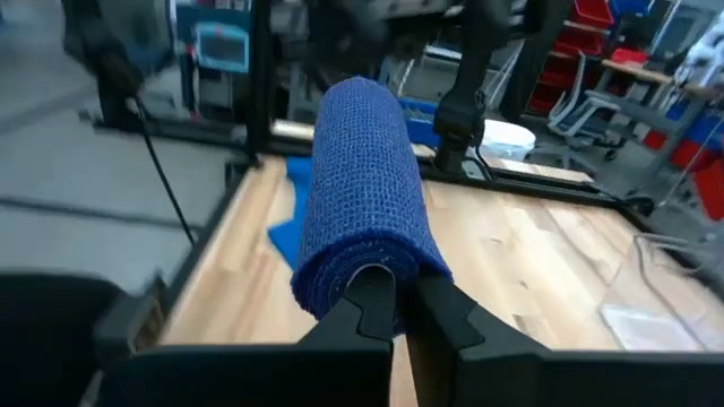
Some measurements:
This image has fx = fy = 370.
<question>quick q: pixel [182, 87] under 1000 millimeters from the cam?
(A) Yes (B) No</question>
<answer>B</answer>
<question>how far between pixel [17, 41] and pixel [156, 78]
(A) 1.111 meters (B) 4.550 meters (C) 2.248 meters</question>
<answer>C</answer>
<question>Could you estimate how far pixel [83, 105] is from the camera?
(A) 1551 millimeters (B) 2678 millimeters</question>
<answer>B</answer>
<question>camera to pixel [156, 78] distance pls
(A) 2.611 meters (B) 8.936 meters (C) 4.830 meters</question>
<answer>A</answer>
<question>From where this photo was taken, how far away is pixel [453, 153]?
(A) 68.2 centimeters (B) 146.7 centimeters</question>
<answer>A</answer>
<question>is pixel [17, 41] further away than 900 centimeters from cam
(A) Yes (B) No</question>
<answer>B</answer>
